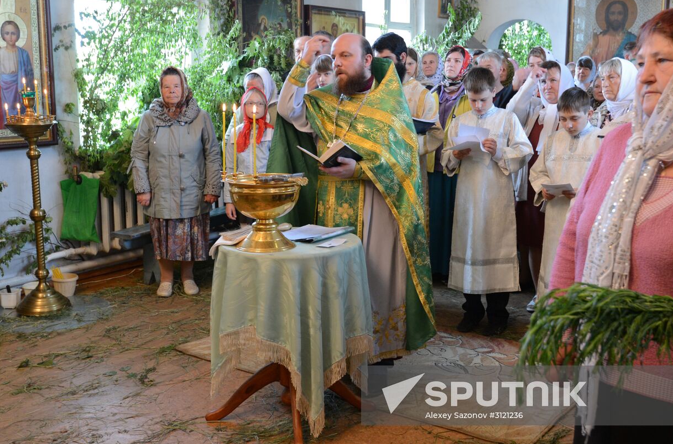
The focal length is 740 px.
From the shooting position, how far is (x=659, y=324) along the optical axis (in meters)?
1.52

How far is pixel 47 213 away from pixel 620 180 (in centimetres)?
541

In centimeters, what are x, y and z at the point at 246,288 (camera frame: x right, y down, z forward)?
(-38, 28, 315)

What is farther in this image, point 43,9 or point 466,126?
point 43,9

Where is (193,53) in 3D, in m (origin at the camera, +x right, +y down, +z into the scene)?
(-1.47, -1.73, 7.62)

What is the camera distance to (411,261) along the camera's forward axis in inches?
153

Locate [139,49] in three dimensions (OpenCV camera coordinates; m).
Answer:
(-1.79, -1.56, 6.71)

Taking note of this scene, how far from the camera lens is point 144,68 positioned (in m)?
6.73

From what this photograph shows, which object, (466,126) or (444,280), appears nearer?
(466,126)

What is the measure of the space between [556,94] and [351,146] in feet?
9.20

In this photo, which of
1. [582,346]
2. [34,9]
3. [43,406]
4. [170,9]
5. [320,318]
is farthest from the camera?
[170,9]

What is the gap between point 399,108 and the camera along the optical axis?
3933 millimetres

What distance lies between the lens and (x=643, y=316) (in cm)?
154

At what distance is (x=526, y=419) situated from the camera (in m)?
3.61

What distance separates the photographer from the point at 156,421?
3.61m

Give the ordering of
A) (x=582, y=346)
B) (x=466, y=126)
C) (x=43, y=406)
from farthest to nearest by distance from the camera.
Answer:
(x=466, y=126), (x=43, y=406), (x=582, y=346)

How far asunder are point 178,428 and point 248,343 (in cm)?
66

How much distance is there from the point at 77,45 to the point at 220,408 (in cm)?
408

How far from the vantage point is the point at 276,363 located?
351 cm

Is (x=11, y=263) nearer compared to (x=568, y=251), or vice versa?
(x=568, y=251)

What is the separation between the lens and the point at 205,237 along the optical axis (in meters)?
6.10

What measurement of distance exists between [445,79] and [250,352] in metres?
3.09

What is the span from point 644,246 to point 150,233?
197 inches
